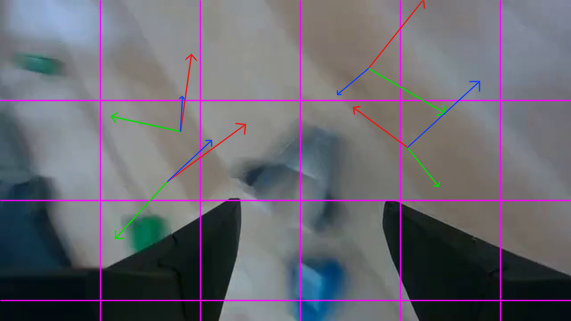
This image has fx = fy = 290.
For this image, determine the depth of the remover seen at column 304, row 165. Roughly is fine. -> 153 mm
